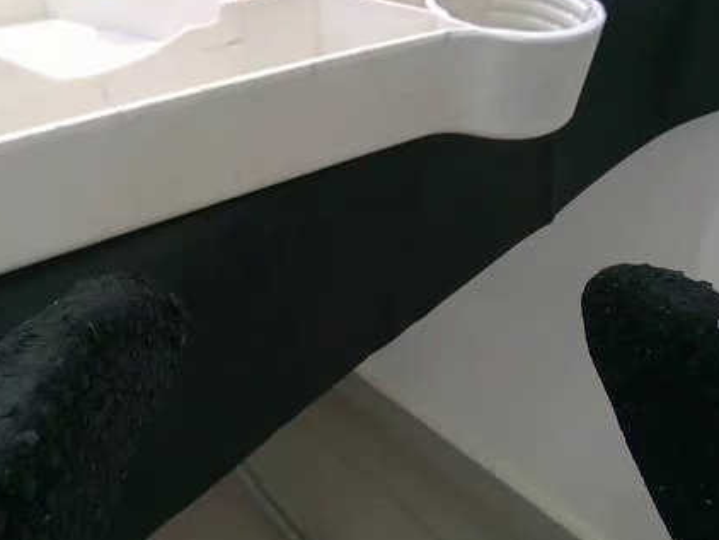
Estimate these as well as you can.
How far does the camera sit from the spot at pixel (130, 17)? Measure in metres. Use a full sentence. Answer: The distance from the camera to the spot at pixel (130, 17) is 0.270m.
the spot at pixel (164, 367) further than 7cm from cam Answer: Yes
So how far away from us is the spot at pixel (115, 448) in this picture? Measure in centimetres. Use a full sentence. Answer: The z-distance from the camera to the spot at pixel (115, 448) is 7.9cm.
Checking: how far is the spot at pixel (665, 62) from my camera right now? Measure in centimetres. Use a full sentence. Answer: The range from the camera to the spot at pixel (665, 62) is 38.5cm.
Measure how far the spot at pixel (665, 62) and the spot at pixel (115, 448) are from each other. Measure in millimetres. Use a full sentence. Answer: As the crow flies, the spot at pixel (665, 62) to the spot at pixel (115, 448) is 390mm.
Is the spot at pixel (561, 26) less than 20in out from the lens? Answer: Yes
